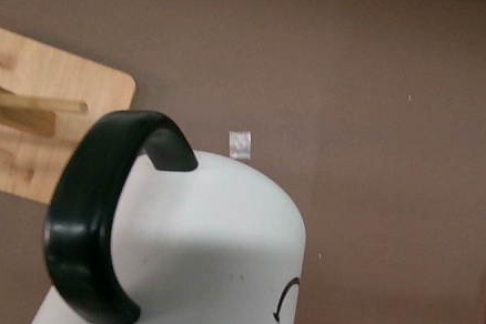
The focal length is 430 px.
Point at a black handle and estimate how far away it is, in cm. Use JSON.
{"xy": [85, 196], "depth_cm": 9.2}
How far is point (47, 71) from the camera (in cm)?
44.8
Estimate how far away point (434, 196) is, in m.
0.544
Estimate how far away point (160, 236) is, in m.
0.129
